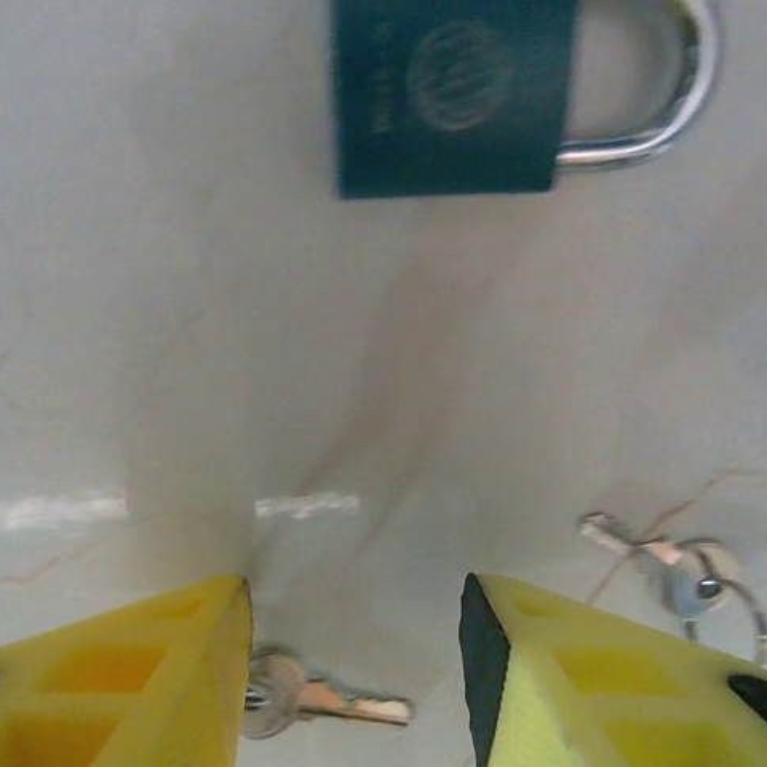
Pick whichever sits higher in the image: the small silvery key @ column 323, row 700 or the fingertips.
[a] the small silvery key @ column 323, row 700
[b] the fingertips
b
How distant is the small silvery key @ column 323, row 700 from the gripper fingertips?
2.8 centimeters
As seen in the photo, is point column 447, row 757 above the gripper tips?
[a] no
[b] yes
a
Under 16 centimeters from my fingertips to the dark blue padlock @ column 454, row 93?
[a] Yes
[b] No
a
